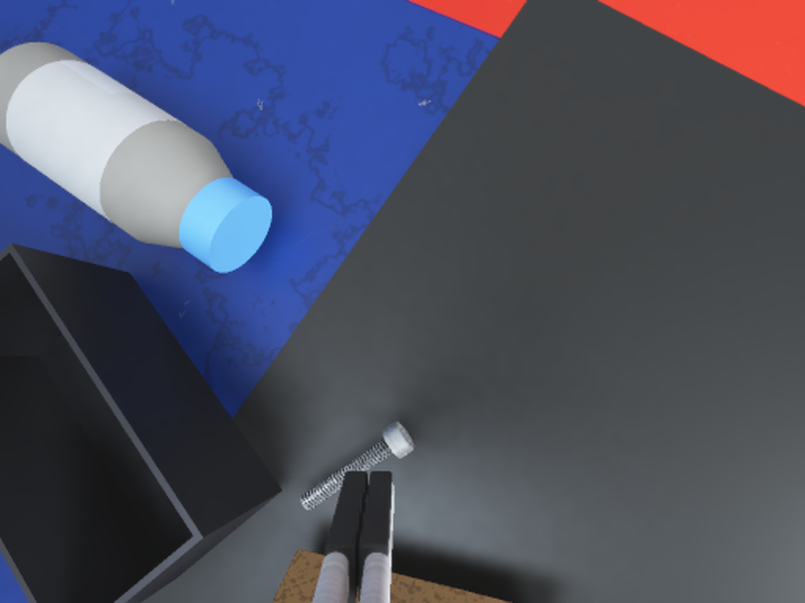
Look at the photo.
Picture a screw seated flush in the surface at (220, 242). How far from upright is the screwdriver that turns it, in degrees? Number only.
89
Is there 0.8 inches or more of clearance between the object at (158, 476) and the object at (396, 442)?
no
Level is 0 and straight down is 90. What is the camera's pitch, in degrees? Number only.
78
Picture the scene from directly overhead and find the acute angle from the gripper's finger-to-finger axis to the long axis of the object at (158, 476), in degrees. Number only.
51
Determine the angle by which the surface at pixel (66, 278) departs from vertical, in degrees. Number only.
0
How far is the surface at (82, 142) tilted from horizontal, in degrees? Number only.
6
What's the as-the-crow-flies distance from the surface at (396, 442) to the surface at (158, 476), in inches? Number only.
2.8
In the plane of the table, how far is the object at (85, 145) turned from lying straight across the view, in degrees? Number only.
34
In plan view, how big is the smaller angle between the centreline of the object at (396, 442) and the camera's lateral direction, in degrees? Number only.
34
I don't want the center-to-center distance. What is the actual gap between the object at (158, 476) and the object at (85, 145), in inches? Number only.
0.7
